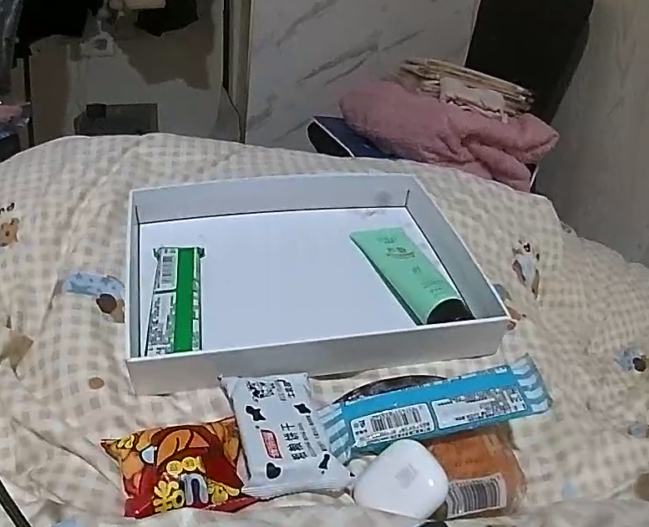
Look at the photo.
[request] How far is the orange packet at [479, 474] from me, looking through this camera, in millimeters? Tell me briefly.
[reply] From the lens, the orange packet at [479, 474] is about 259 millimetres away.
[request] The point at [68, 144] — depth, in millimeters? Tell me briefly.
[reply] The estimated depth of the point at [68, 144] from the camera is 508 millimetres.
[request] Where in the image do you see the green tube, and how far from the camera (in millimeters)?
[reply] [408, 272], 400 millimetres
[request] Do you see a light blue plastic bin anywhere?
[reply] no
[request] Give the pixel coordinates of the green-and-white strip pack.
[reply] [176, 303]
